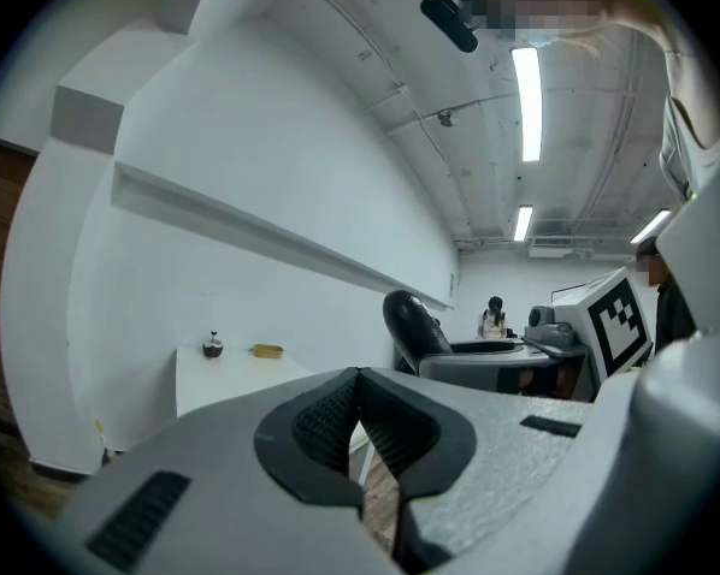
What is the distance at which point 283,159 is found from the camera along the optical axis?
2.979 feet

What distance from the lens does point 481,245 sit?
4.062 meters

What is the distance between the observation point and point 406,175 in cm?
218.4

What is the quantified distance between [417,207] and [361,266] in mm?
1530

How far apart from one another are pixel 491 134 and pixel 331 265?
2607mm

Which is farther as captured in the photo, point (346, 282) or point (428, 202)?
point (428, 202)

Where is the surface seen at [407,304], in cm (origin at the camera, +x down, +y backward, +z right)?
(1.5, -15.5, 4.1)

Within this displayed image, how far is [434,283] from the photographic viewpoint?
3.062 meters

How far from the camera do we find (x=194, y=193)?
23.72 inches

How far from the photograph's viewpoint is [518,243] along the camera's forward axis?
3.764 m

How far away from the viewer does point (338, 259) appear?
146.6 centimetres

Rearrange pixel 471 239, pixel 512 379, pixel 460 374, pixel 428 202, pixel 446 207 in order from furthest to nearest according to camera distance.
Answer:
pixel 471 239, pixel 446 207, pixel 428 202, pixel 460 374, pixel 512 379

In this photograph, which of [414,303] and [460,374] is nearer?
[460,374]

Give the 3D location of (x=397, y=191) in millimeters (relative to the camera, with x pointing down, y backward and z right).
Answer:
(-1146, -1997, 460)

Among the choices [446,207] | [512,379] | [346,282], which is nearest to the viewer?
[512,379]

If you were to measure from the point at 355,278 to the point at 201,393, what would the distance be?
55.45 inches

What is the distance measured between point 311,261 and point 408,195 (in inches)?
67.92

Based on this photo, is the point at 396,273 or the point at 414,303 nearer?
the point at 414,303

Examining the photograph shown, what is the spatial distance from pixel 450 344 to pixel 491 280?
531.4 cm

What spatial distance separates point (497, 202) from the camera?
2775 mm

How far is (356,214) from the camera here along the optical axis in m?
1.451

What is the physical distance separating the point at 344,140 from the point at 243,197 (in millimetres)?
1064

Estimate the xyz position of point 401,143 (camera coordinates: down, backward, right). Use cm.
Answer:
(-189.4, -197.7, 55.9)
